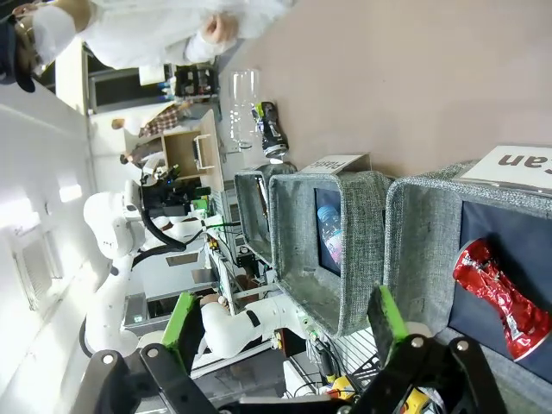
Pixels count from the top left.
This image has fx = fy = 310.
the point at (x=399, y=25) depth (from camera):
0.31 metres
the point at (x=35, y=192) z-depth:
2.59 metres
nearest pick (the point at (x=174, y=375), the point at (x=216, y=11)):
The point at (x=174, y=375)
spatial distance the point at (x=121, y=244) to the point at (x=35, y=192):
2.85 metres
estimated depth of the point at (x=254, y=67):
0.79 metres
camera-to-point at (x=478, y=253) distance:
0.24 metres
